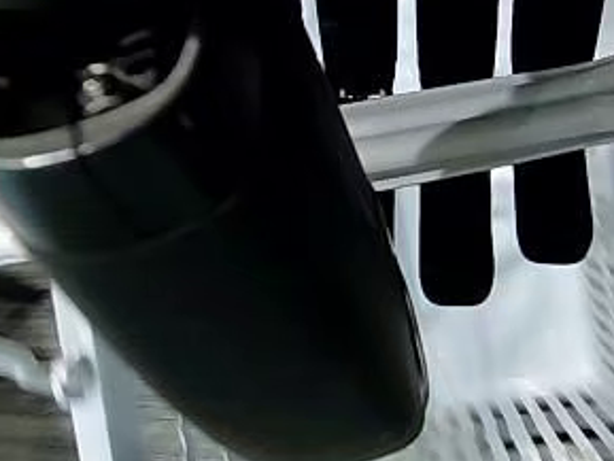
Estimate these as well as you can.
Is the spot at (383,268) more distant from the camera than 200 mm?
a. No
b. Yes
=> a
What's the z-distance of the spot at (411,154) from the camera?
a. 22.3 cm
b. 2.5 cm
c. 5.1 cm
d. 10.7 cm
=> d
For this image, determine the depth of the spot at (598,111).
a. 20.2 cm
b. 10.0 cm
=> b
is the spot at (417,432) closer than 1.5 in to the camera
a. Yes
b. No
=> b
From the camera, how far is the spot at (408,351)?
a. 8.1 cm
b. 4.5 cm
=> a
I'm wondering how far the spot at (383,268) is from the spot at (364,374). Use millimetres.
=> 12 mm
